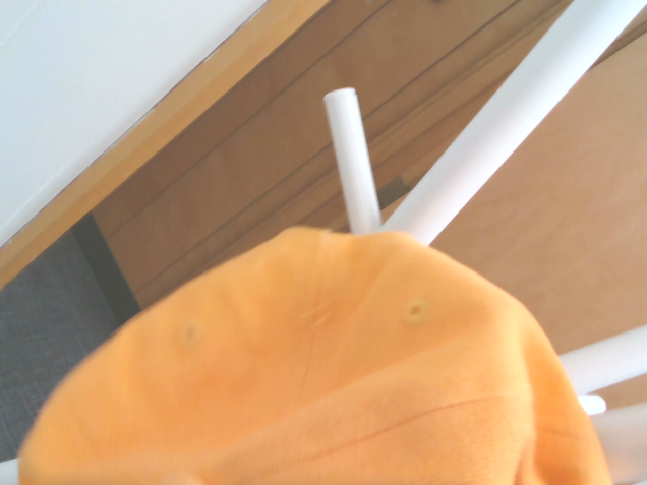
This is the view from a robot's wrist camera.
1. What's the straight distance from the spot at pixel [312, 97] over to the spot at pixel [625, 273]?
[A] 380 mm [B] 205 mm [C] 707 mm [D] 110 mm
[C]
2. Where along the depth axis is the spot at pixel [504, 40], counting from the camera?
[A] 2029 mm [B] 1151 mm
[B]
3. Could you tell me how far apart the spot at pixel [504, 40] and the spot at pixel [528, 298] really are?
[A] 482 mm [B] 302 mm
[A]
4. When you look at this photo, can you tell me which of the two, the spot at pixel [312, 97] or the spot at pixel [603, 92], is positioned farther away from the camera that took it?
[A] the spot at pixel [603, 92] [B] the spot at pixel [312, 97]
[B]
